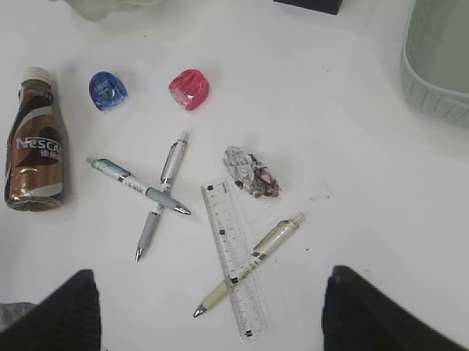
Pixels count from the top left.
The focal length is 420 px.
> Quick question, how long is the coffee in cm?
17.1 cm
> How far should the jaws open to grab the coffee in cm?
6.7 cm
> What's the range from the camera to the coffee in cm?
46.0 cm
